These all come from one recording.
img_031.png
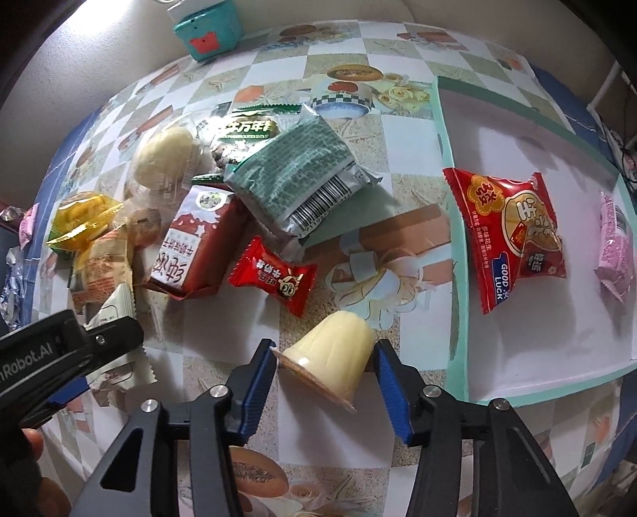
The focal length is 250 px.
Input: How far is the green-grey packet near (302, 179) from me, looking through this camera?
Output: 0.116m.
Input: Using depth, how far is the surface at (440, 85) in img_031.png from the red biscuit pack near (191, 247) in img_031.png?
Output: 0.220m.
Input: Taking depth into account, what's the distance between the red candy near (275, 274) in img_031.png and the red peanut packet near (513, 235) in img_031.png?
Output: 0.122m.
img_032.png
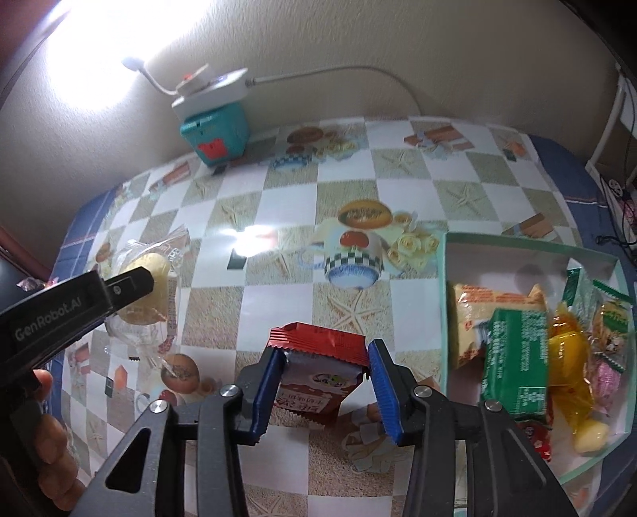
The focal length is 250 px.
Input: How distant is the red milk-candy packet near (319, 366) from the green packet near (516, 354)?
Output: 0.118m.
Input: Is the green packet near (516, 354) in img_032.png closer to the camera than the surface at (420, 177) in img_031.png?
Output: Yes.
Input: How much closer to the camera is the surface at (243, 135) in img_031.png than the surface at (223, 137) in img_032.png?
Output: 0.138m.
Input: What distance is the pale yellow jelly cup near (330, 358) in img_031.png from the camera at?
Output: 0.096m.
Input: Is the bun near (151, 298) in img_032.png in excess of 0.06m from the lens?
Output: Yes.
